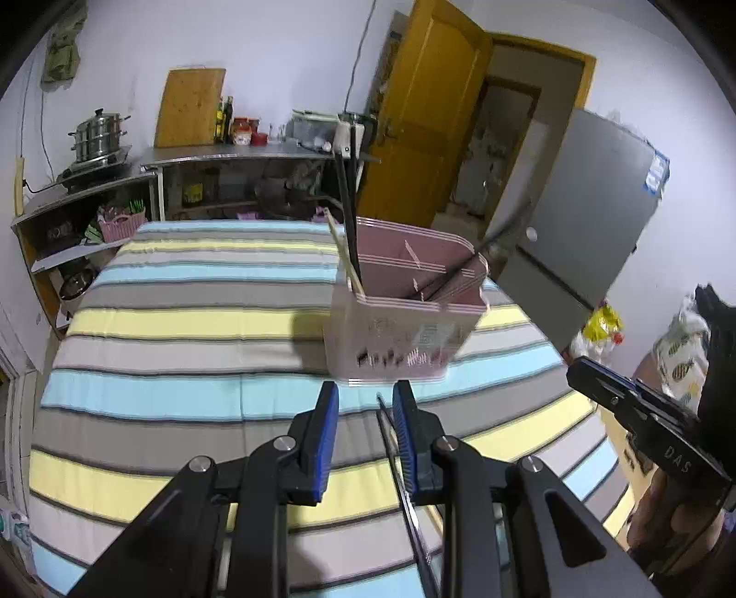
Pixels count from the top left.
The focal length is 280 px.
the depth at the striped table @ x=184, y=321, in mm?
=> About 287 mm.
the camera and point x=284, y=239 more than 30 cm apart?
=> yes
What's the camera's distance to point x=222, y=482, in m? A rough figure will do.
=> Around 0.06 m.
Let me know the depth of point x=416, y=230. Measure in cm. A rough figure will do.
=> Point x=416, y=230 sits about 30 cm away.
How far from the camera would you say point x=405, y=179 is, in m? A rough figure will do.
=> It's roughly 1.72 m from the lens.
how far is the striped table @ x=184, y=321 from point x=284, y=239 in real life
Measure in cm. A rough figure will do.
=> I get 27 cm.
